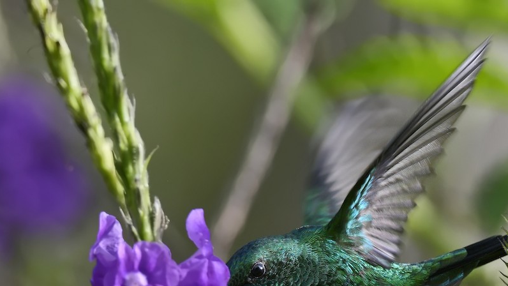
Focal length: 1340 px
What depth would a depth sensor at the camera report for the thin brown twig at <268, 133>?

38.2 cm

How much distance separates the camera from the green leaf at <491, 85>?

39.6 cm

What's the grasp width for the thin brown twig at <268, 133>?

0.7 cm

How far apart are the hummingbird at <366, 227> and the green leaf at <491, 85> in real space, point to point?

7.1 cm

